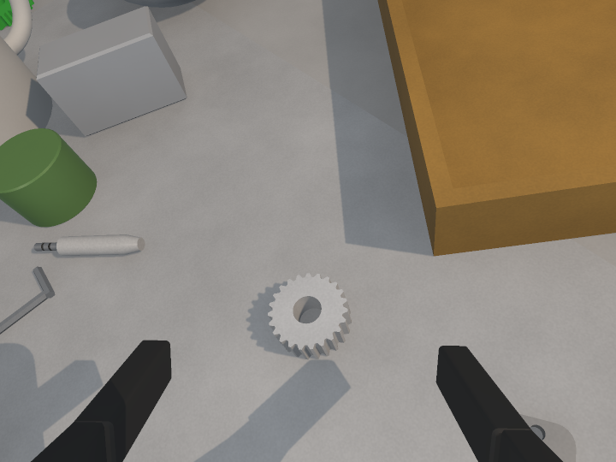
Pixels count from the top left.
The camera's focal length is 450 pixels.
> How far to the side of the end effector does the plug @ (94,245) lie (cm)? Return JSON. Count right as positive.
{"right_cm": -8.6}
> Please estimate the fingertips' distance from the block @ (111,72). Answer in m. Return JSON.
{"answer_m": 0.175}
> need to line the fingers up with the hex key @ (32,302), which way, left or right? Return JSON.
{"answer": "left"}
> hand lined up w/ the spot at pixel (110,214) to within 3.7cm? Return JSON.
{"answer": false}
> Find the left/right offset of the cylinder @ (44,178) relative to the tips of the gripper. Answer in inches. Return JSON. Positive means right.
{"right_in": -4.2}
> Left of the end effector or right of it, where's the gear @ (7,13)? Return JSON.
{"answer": "left"}
